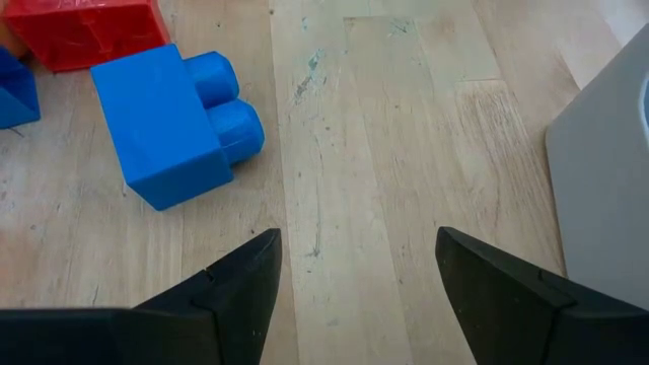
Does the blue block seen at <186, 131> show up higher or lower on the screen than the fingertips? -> In the image, the blue block seen at <186, 131> appears higher than the fingertips.
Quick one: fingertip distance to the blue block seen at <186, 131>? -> That's about 8.3 centimeters.
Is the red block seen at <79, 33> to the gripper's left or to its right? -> Left, that's it.
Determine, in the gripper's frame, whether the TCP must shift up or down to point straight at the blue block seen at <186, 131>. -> Move the gripper up.
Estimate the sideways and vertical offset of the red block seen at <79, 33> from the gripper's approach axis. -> You'd move 13.5 centimeters left and 6.9 centimeters up.
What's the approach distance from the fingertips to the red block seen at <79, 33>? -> Looks like 8.3 centimeters.
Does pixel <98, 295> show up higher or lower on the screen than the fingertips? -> In the photo, pixel <98, 295> appears lower than the fingertips.
